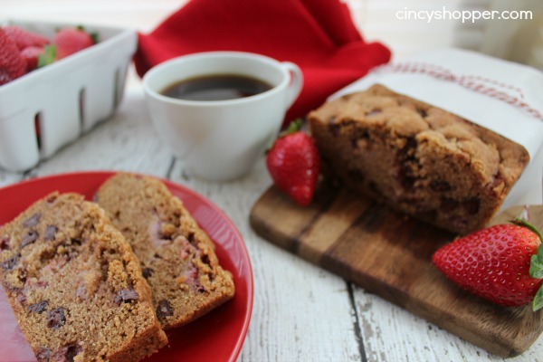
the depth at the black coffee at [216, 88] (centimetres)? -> Roughly 47.6 cm.
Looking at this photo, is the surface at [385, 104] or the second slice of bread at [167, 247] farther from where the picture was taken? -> Probably the surface at [385, 104].
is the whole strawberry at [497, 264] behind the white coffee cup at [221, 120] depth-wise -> No
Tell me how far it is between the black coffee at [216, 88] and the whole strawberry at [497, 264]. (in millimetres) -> 204 mm
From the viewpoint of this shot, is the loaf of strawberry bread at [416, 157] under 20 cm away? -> No
